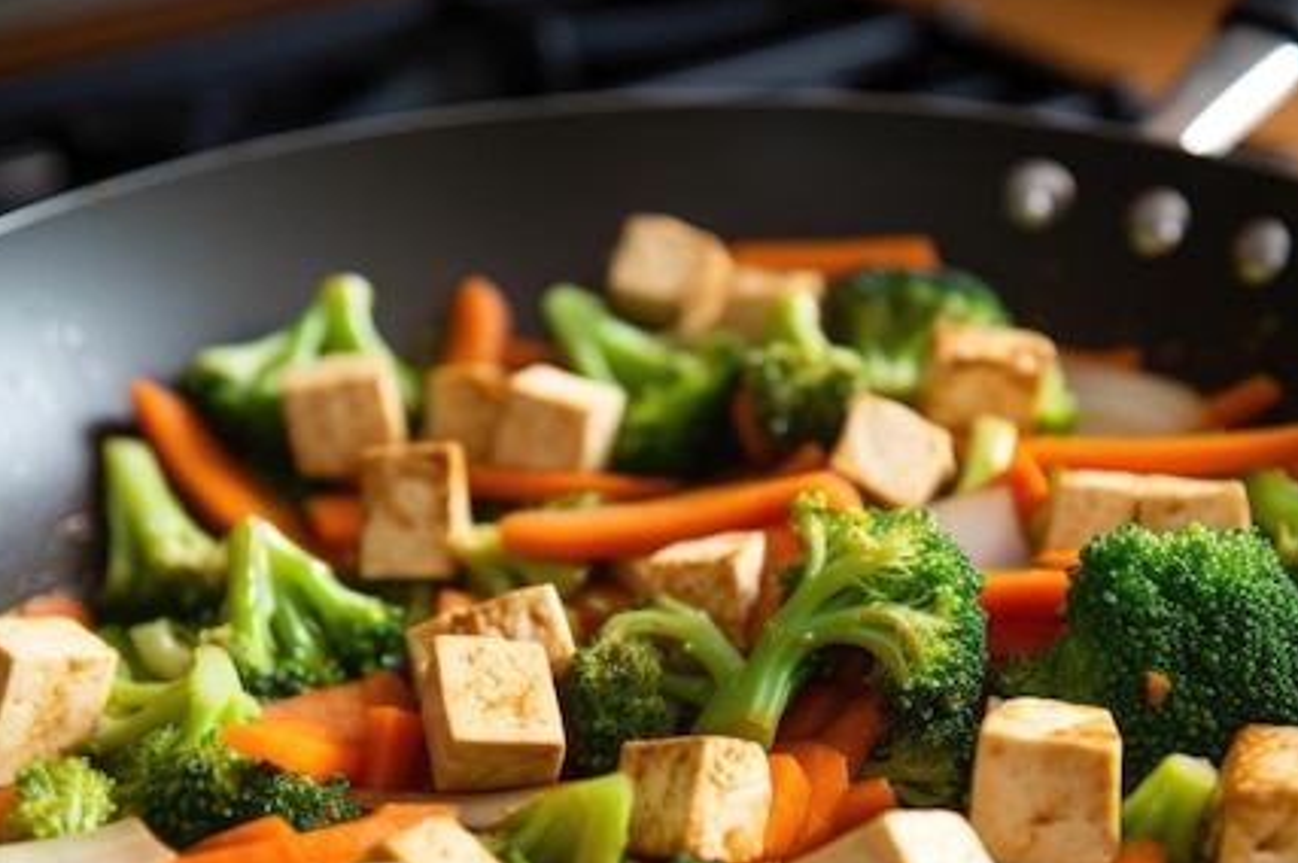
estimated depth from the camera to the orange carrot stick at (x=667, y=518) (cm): 55.0
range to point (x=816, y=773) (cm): 49.0
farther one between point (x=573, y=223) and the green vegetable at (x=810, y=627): point (x=573, y=223)
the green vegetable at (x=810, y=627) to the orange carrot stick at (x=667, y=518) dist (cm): 5.5
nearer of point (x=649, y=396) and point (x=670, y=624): point (x=670, y=624)
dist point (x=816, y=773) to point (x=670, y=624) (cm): 4.2
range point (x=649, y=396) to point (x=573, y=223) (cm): 5.6
